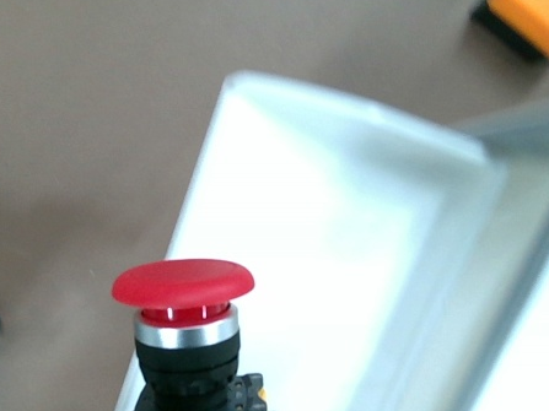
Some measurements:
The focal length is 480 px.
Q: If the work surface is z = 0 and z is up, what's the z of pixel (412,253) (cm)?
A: 10.4
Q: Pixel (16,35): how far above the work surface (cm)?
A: 0.0
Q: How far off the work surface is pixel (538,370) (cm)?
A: 23.9
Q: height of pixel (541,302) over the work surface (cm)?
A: 23.8
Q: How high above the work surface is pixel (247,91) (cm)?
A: 14.0
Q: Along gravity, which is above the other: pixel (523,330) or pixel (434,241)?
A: pixel (523,330)
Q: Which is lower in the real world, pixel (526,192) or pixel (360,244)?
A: pixel (360,244)
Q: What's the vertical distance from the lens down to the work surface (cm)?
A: 45.3
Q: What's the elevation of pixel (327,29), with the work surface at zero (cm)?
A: 0.0
